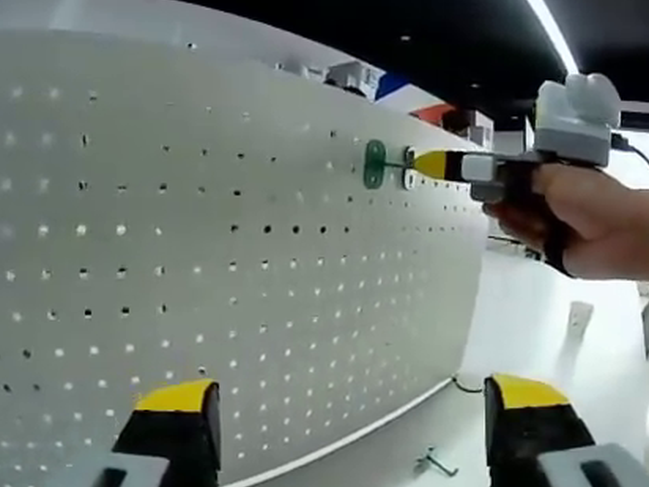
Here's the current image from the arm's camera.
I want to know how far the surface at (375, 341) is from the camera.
34.0cm
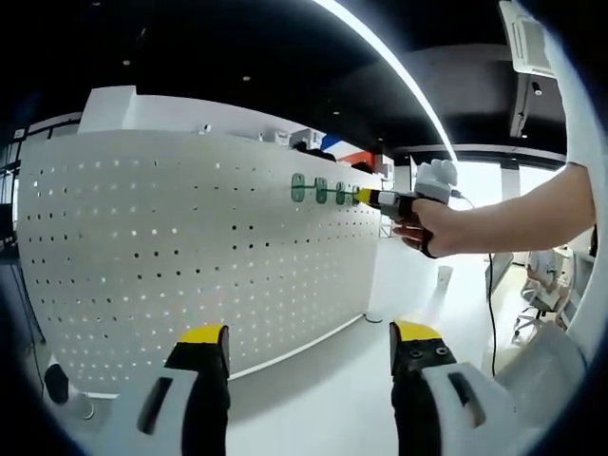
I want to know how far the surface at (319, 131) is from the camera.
362.4cm
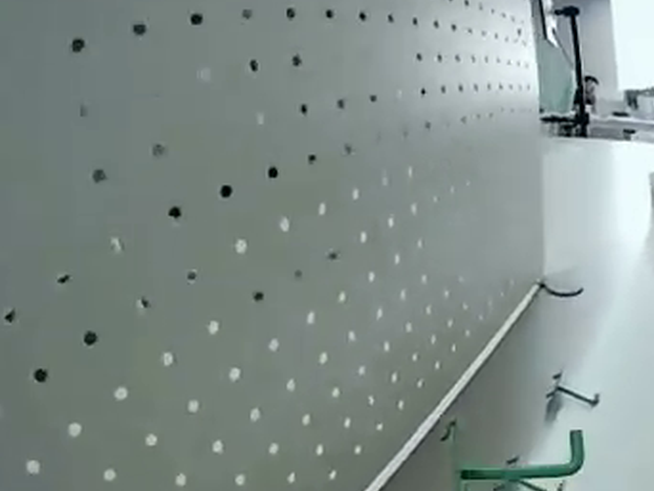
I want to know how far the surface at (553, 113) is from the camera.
186.6cm
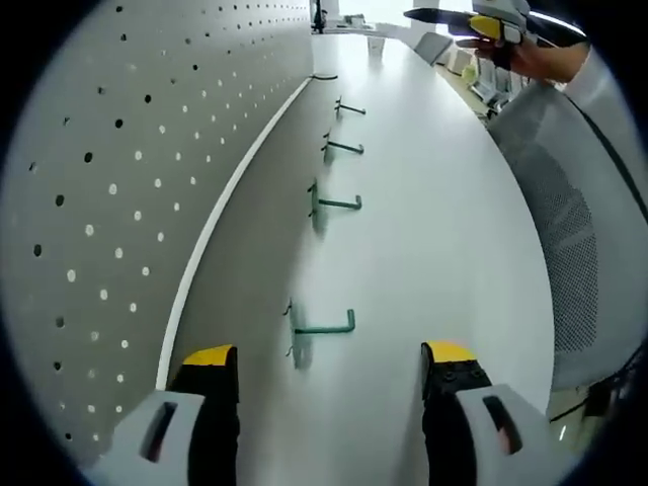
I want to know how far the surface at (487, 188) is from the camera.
19.2cm
